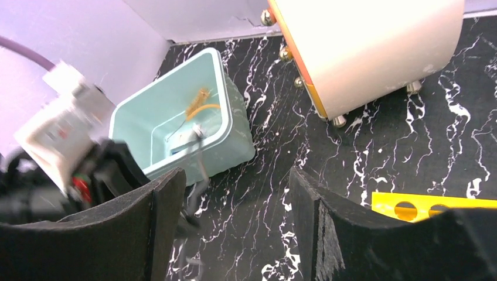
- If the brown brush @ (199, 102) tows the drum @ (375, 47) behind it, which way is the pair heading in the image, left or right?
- left
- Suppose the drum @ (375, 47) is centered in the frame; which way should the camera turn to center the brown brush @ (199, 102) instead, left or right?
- left
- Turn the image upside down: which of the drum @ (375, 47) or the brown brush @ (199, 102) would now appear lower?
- the drum
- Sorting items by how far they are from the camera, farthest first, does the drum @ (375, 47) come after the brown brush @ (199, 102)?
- yes
